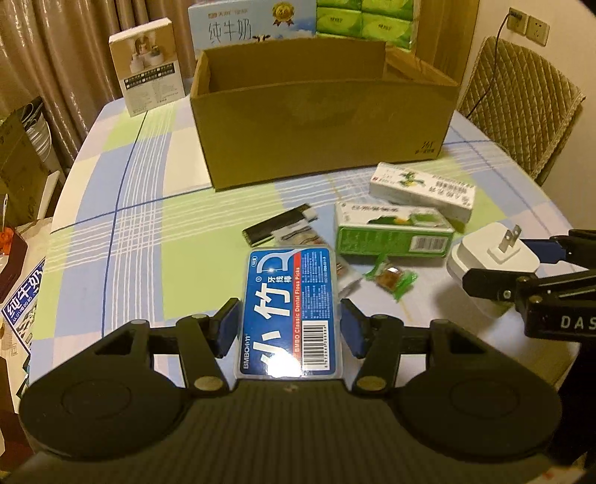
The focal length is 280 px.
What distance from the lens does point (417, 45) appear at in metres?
0.665

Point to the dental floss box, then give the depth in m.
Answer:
[289, 313], 0.133 m

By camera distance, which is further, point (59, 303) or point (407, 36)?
point (407, 36)

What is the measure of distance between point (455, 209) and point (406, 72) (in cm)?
26.3

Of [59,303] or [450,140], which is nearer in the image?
[59,303]

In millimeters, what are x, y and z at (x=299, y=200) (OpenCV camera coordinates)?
(10, -44, 324)

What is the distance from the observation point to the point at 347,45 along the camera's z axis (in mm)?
391

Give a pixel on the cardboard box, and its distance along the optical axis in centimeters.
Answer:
(324, 123), 28.9 centimeters

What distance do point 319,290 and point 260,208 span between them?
19.3 cm

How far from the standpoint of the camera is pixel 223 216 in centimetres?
31.0

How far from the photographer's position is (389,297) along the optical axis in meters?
0.242

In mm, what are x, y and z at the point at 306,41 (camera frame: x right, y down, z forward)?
(26, -323, 376)

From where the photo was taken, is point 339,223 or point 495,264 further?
point 339,223

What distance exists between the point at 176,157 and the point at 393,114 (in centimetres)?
30.9

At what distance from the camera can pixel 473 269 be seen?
0.146 meters

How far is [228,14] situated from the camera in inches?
16.63

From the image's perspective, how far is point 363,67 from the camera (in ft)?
1.408

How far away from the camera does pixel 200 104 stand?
23.8 cm

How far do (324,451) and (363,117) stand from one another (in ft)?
1.037
